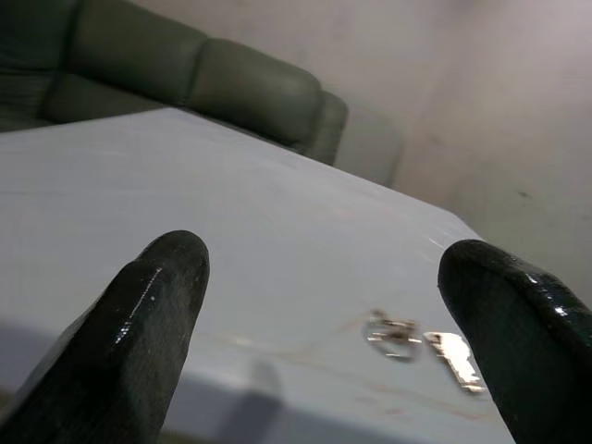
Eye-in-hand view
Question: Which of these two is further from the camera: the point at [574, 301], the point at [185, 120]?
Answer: The point at [185, 120].

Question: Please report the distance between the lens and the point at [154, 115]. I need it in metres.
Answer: 0.761 meters.

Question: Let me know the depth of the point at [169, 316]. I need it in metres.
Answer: 0.074 meters.

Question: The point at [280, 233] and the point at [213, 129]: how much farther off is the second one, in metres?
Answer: 0.393 meters.

